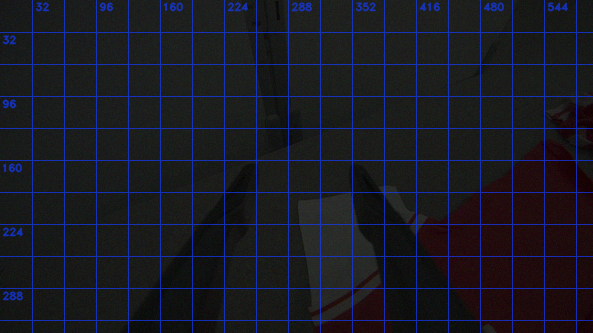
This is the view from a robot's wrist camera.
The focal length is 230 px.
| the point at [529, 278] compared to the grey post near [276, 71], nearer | point at [529, 278] |
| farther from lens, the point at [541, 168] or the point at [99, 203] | point at [99, 203] |
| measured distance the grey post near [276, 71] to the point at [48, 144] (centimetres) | 47.8 |
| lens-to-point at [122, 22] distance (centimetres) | 33.7 |
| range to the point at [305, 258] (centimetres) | 24.3 |
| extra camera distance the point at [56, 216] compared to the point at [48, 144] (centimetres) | 9.5 |
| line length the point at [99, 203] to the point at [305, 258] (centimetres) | 56.1 |
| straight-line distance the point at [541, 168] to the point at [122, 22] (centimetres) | 65.9 |
